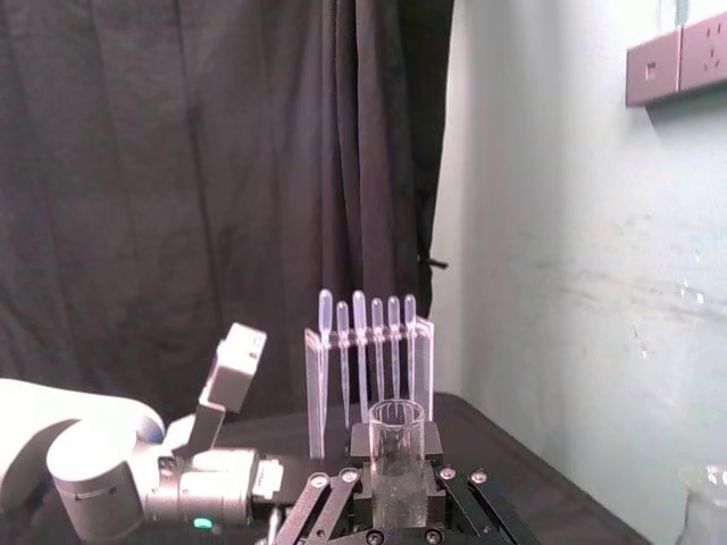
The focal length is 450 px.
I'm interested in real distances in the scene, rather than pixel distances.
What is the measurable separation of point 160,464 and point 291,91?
3.380ft

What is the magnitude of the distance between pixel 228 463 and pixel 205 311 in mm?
949

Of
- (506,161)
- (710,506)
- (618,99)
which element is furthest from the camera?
(506,161)

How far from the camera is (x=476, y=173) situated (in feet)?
4.010

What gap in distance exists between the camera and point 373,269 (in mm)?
966

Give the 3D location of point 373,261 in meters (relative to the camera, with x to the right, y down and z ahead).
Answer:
(0.012, -0.039, 0.963)

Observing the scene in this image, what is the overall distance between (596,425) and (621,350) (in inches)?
6.83

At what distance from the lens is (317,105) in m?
1.104

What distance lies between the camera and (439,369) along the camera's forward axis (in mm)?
1543

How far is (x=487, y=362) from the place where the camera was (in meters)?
1.241

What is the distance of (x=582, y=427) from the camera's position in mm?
910

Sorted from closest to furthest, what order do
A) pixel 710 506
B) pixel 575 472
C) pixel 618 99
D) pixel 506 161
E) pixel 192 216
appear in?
pixel 710 506 < pixel 618 99 < pixel 575 472 < pixel 506 161 < pixel 192 216

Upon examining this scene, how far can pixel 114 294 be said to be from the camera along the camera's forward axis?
47.71 inches

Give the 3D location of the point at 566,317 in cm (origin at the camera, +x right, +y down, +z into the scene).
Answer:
(41.6, 7.9, 93.3)

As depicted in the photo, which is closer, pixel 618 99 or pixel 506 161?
pixel 618 99

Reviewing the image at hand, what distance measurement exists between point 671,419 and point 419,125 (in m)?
0.819

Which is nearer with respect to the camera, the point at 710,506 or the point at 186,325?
the point at 710,506

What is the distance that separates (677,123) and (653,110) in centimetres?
5.0

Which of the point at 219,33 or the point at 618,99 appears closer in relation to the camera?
the point at 618,99

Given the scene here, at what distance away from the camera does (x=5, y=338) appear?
1.207 meters

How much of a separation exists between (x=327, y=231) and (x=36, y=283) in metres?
0.812

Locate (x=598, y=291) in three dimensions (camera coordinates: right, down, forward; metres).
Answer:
(0.439, 0.022, 0.847)

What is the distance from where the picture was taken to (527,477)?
57.3 cm
